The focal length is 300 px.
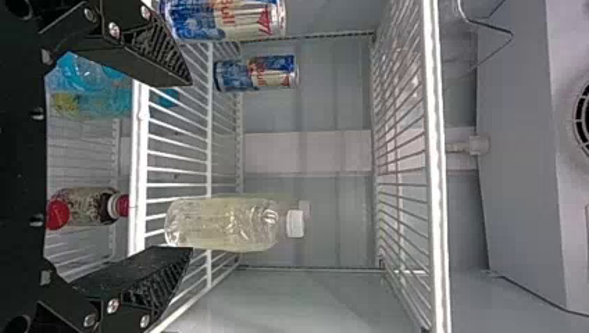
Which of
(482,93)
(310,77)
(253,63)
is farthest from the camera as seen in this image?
(310,77)

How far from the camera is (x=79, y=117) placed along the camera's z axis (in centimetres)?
51.8

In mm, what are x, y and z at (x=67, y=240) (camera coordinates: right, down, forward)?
(-417, 136, 538)

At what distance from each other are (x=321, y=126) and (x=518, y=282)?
16.96 inches

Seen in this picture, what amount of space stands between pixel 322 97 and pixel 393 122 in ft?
0.766

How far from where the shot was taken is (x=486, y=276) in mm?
521

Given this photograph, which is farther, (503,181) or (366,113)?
(366,113)

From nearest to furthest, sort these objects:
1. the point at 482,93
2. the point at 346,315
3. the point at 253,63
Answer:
the point at 346,315 → the point at 253,63 → the point at 482,93

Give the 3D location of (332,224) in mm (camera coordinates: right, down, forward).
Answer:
(69, 122, 622)

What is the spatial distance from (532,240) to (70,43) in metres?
0.555

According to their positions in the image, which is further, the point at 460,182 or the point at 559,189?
the point at 460,182

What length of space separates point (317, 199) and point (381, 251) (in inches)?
6.34

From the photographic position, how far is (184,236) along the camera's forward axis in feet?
1.076

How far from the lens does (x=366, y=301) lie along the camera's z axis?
0.424 metres

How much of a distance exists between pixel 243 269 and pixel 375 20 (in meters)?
0.535

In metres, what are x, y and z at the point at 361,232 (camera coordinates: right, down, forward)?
(0.128, 0.138, 0.616)

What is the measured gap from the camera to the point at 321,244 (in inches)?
24.48

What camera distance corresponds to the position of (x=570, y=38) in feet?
1.291

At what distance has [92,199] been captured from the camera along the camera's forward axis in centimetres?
48.3

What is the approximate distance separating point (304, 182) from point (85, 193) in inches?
15.30

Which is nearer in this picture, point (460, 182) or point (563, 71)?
point (563, 71)

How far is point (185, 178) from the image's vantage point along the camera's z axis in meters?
0.649

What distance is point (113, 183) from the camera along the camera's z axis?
650mm
